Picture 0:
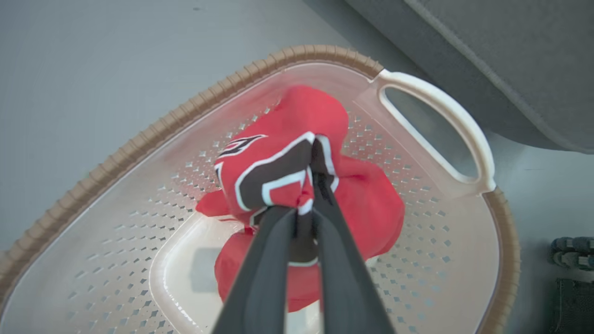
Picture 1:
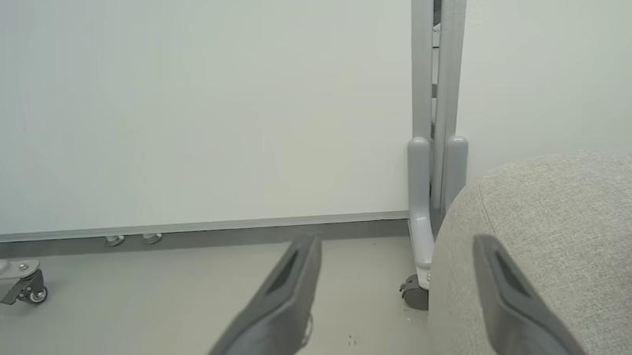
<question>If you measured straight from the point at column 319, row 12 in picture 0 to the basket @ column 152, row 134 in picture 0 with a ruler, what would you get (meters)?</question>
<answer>Roughly 0.357m</answer>
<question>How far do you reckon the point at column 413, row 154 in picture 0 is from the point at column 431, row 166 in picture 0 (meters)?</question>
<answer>Roughly 0.017m</answer>
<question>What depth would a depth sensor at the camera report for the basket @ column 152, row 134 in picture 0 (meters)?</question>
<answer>Roughly 0.121m</answer>
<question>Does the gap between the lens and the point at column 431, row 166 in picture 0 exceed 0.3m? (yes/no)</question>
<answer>No</answer>
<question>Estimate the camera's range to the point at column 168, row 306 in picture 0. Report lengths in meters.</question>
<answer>Roughly 0.219m</answer>
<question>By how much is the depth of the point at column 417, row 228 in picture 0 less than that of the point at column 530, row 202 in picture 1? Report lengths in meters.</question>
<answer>0.063m</answer>
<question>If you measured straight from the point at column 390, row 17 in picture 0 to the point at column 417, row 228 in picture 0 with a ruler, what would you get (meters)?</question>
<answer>Roughly 0.246m</answer>
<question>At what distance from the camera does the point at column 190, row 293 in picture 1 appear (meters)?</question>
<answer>Roughly 0.753m</answer>
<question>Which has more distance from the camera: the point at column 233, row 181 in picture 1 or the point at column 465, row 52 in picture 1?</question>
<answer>The point at column 233, row 181 in picture 1</answer>
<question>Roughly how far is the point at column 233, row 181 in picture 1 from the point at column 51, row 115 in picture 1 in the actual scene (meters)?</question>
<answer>Roughly 0.316m</answer>
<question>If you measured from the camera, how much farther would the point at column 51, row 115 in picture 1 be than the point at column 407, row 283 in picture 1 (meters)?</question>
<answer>Roughly 0.100m</answer>
